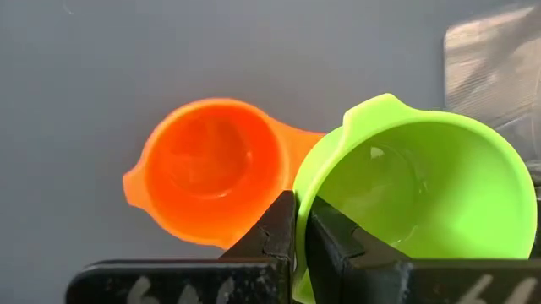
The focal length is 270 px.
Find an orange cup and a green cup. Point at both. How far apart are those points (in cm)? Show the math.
Orange cup: pixel (215, 169), depth: about 19.9 cm
Green cup: pixel (416, 170), depth: about 12.4 cm
Difference across the image: about 10.7 cm
Depth difference = 19.9 - 12.4 = 7.5 cm
Total distance = sqrt(difference across the image^2 + depth difference^2) = sqrt(10.7^2 + 7.5^2) = 13.1 cm
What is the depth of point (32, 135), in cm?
16.2
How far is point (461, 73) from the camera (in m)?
0.264
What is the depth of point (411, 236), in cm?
12.5
